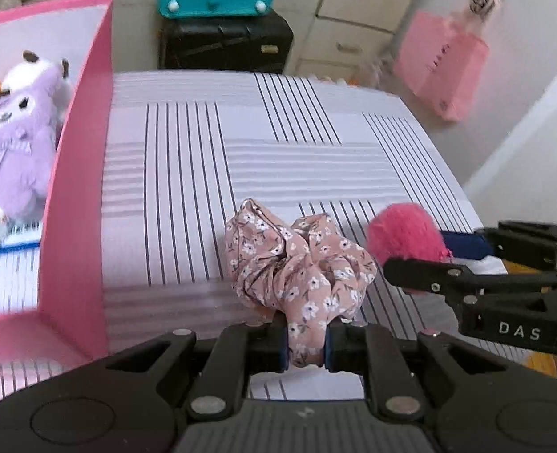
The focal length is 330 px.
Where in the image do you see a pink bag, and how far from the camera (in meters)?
(442, 68), 0.787 meters

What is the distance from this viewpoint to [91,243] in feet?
0.581

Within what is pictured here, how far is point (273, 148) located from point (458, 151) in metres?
0.782

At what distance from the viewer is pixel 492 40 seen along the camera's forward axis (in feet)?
2.169

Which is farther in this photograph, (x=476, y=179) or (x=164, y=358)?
(x=476, y=179)

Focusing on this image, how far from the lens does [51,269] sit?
0.097m

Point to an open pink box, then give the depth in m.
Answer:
(78, 188), 0.149 m

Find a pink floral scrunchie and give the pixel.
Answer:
(296, 268)

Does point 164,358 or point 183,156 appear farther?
point 183,156

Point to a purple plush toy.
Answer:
(11, 135)

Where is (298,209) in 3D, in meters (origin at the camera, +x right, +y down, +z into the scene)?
(0.016, -0.014, 0.271)

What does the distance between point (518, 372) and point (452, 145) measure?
0.983 m

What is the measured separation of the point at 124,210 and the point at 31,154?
0.087m

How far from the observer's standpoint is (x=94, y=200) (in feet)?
0.642

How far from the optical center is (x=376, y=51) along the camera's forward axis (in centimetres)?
111.8

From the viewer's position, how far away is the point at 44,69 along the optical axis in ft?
0.658

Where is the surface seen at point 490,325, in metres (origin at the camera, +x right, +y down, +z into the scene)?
(0.092, 0.044, 0.120)

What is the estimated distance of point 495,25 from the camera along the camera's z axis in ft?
2.091

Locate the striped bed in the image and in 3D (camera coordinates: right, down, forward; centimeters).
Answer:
[220, 144], at (-5.3, -7.4, 29.1)

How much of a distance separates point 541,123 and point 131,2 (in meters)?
1.172

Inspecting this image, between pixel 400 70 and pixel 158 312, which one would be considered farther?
pixel 400 70

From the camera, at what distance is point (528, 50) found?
1.848 ft
